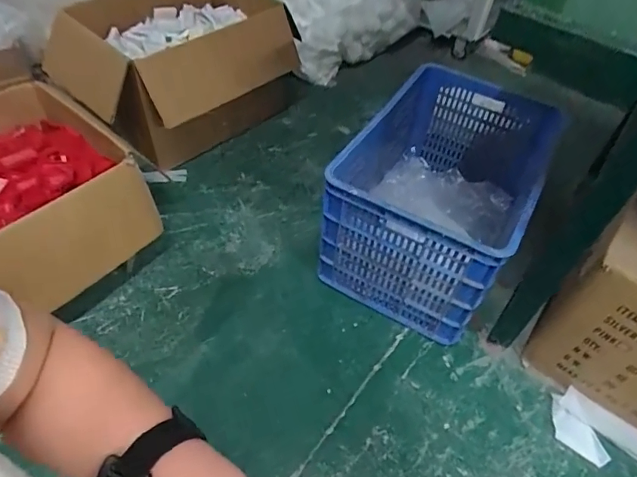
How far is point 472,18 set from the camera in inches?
80.49

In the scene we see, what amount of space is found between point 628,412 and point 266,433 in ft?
2.611

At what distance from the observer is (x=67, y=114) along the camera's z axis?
4.179ft

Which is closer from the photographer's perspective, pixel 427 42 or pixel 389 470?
pixel 389 470

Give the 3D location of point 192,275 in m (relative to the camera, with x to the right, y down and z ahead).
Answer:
(-0.345, 0.102, 1.279)

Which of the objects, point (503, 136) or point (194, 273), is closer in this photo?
point (194, 273)

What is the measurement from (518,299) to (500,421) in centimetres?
32.5

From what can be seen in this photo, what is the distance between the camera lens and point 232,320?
116.9cm

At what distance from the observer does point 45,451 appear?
28.0 cm

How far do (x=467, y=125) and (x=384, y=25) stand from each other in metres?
0.795

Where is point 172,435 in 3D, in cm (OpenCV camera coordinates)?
(-9.3, 12.5, 29.6)

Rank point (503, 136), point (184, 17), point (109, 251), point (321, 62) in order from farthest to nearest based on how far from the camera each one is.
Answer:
point (321, 62), point (184, 17), point (503, 136), point (109, 251)

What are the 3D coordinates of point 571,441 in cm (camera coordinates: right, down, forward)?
(55.9, 44.9, 102.9)

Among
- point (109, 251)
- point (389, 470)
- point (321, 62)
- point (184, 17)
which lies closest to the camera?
point (389, 470)

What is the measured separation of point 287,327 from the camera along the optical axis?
1.229 meters

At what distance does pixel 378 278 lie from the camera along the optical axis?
1.156 meters

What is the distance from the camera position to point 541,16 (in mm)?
632

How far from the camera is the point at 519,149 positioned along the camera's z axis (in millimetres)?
1470

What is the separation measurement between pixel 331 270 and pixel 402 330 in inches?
9.45

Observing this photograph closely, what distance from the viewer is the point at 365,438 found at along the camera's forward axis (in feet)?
3.315

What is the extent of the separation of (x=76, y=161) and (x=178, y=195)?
0.364 metres

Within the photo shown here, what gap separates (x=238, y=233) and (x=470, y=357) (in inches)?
28.87

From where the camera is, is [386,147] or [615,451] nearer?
[615,451]
